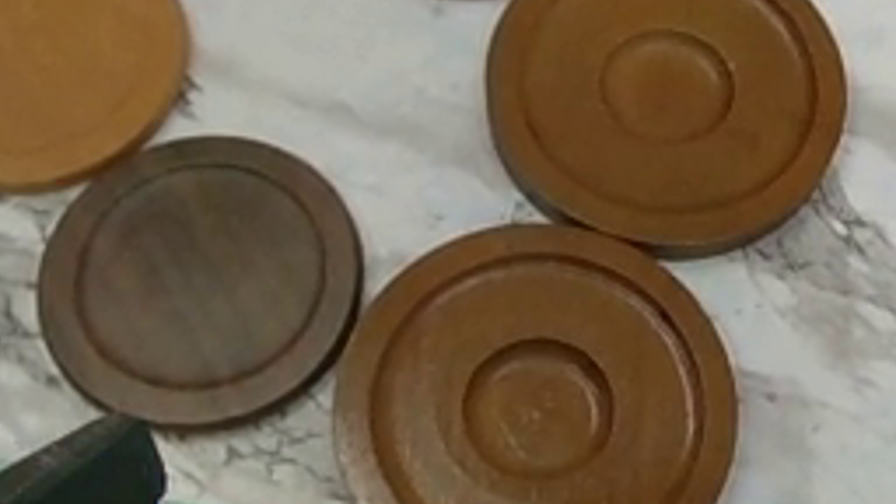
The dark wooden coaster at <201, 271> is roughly 8.8cm across.
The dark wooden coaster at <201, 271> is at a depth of 38.8cm.
